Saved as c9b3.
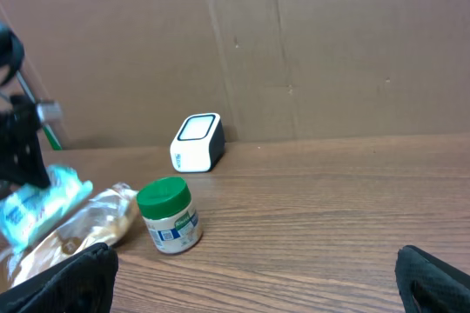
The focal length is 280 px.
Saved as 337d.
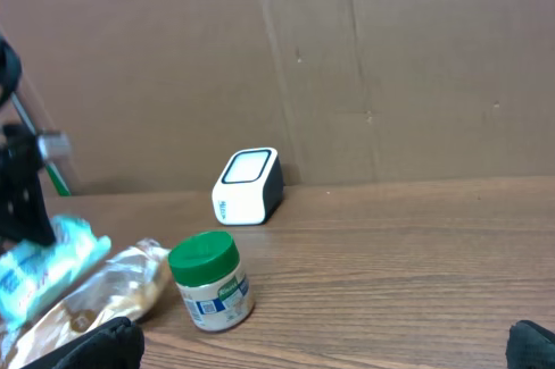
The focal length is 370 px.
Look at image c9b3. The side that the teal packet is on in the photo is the left.
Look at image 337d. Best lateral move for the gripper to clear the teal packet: right.
